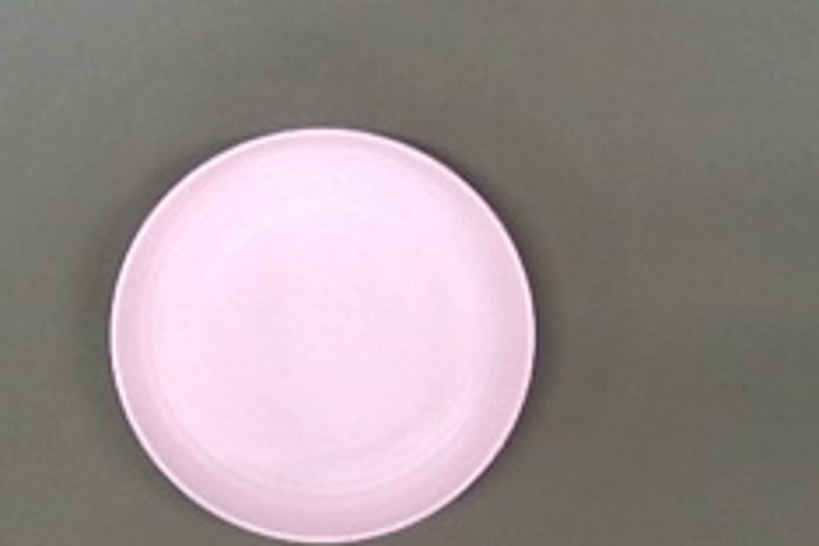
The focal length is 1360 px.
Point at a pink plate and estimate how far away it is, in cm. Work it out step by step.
Pixel: (320, 299)
Edge pixels: (113, 336), (533, 336)
Apparent size = 533 - 113 = 420 px
Real size: about 19.9 cm
Depth = focal length * real size / apparent size = 1360 * 19.9 / 420 = 64.4 cm
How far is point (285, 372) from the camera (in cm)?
65.8
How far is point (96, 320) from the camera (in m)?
0.66
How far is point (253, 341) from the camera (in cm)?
65.6
